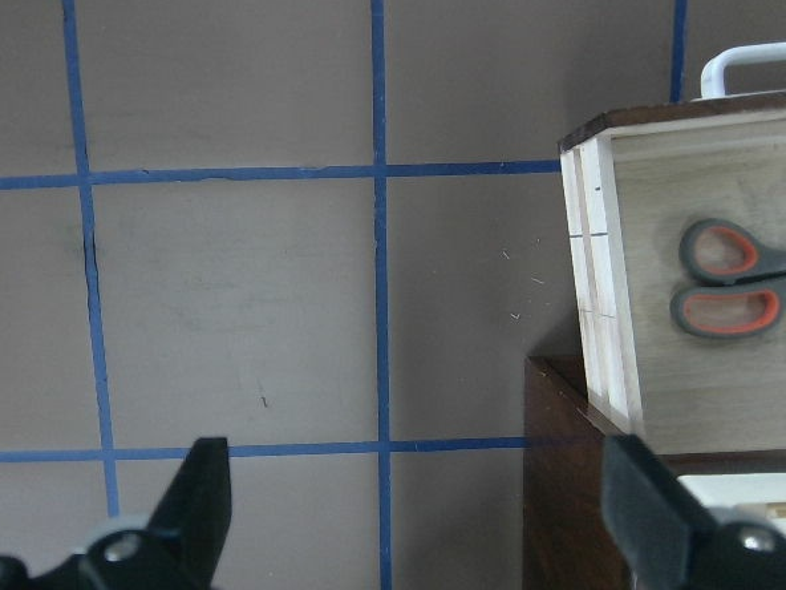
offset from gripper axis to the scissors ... Right: 23.0 centimetres, up: 1.2 centimetres
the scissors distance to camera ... 39.6 centimetres
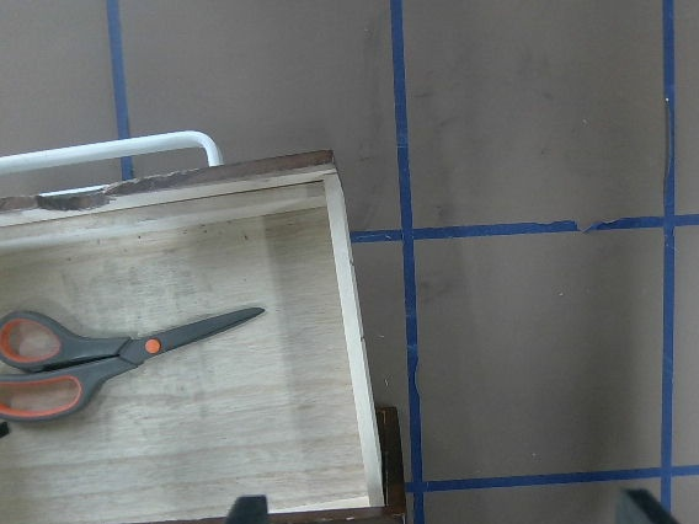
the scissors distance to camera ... 39.6 centimetres
